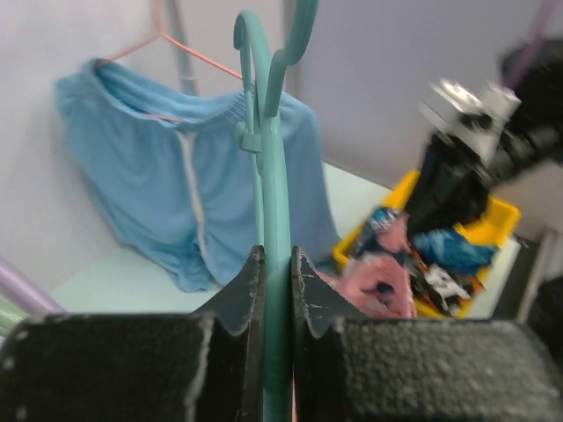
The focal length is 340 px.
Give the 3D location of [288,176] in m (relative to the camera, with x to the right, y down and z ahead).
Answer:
(0.007, -0.056, 0.519)

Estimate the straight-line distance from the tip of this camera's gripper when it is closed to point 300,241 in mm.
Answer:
470

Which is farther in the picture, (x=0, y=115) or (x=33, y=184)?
(x=33, y=184)

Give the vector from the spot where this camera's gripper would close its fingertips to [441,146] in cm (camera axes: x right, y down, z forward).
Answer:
(15.6, -8.4, 18.7)

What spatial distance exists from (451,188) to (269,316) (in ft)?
0.925

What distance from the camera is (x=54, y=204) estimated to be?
618mm

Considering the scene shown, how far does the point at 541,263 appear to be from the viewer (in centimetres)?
70.2

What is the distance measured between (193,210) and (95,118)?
20.9 cm

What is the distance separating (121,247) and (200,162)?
1.214ft

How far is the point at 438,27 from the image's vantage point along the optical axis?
2.279 ft

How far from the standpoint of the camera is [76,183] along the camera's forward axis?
635mm

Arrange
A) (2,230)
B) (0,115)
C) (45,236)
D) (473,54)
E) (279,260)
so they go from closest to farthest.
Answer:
(279,260) → (0,115) → (2,230) → (45,236) → (473,54)

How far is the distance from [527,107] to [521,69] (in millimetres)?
39

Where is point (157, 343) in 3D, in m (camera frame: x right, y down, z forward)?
(-0.012, 0.013, 0.033)

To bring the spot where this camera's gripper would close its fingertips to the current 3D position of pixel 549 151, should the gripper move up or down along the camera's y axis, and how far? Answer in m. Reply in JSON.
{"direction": "up", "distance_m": 0.078}

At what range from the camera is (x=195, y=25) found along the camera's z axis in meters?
0.696

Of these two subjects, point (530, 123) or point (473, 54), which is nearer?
point (530, 123)

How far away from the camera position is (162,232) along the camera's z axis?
0.649 m

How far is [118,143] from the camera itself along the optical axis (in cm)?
55.3

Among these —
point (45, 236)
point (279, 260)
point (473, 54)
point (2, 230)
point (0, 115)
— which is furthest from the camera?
point (473, 54)

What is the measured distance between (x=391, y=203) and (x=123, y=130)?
55.5cm

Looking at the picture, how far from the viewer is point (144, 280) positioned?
2.297ft

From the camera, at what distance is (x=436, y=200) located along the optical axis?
352 mm

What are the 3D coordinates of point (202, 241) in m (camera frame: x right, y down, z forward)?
(-0.151, 0.051, 0.636)

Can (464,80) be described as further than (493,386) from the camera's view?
Yes

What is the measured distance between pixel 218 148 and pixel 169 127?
0.242ft

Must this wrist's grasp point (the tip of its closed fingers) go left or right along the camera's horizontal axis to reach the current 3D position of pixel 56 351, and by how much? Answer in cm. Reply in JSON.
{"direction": "left", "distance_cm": 2.0}
